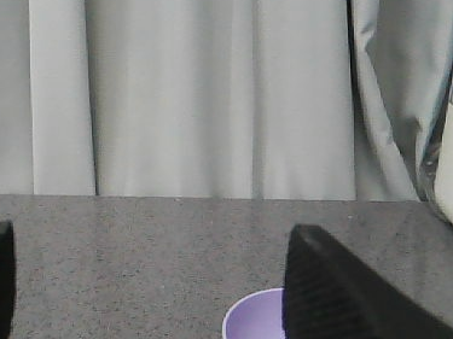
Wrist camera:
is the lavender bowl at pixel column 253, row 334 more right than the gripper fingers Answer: Yes
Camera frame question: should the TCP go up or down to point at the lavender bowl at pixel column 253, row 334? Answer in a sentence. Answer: Go down to aim at the lavender bowl at pixel column 253, row 334.
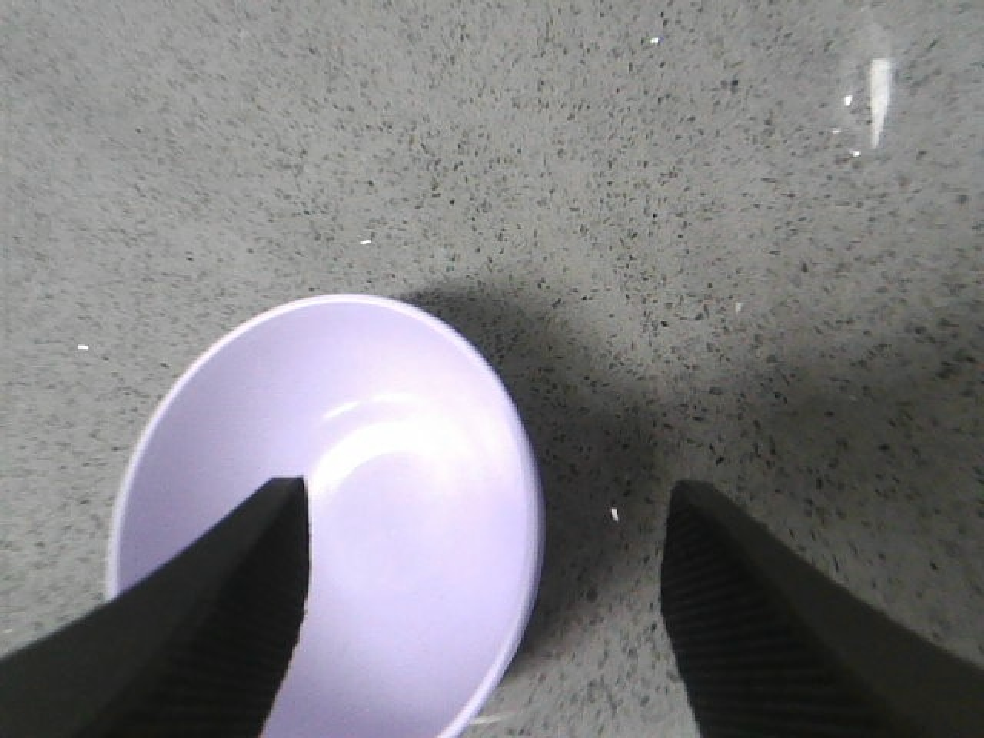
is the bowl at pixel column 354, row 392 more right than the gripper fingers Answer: No
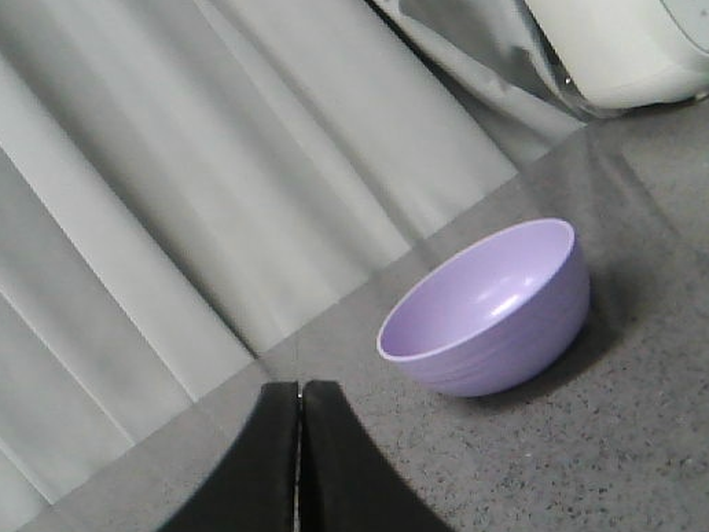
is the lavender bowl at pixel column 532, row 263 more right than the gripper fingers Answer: Yes
